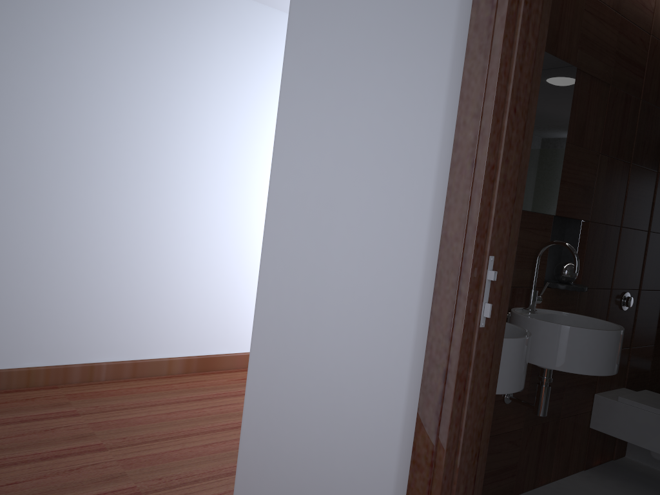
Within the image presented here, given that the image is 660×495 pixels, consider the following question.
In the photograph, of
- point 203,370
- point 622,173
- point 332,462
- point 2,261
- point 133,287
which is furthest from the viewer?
point 203,370

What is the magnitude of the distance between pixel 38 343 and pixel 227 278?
3.92ft

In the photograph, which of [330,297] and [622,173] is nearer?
[330,297]

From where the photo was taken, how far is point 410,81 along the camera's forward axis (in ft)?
4.20

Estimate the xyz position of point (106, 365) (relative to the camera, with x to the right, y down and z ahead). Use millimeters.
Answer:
(-1331, 701, 3406)

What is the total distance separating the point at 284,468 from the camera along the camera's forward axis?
1.57m

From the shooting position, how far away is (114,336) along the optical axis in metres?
3.44

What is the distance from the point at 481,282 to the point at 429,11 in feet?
2.00

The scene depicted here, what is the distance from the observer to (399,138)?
1297 millimetres

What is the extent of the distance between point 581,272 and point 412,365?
1.79 m

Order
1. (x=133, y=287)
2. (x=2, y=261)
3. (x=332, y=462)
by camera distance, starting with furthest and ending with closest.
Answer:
(x=133, y=287), (x=2, y=261), (x=332, y=462)

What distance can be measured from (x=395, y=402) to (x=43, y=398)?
247cm

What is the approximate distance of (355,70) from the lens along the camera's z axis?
56.3 inches

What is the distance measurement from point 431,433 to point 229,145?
9.72 feet

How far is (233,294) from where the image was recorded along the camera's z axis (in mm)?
3911

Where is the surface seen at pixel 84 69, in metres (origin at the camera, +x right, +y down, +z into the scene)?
(-1.35, -0.98, 3.15)

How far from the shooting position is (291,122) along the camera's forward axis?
1.64m

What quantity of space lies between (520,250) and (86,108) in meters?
2.43

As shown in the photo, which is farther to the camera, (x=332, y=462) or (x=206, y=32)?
(x=206, y=32)

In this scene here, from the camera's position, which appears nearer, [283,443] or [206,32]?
[283,443]

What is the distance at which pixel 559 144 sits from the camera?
2.43 meters

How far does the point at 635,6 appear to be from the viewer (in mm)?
2691

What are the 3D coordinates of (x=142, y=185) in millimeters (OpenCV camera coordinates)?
(-1124, -369, 3431)
